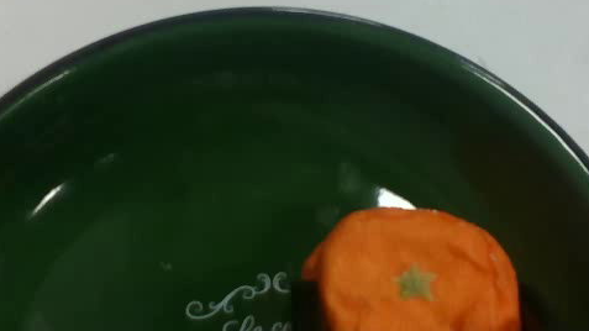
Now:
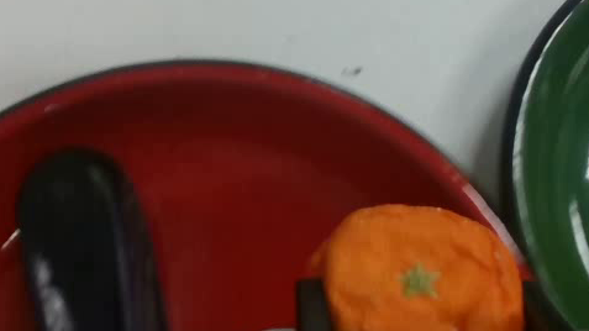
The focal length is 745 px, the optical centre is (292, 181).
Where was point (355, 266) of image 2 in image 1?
moved
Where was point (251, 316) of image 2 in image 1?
out of view
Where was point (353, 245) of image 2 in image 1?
moved
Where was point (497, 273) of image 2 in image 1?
moved
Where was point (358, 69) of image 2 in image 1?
out of view
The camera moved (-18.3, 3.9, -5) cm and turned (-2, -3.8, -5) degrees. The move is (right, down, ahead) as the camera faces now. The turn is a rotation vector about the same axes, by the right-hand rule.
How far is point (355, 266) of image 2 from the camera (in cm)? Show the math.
Match in image 1: it moved, so can't triangulate
Estimated depth: about 16.6 cm
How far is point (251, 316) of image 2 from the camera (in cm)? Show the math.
Match in image 1: out of view, so can't triangulate
Estimated depth: about 27.6 cm
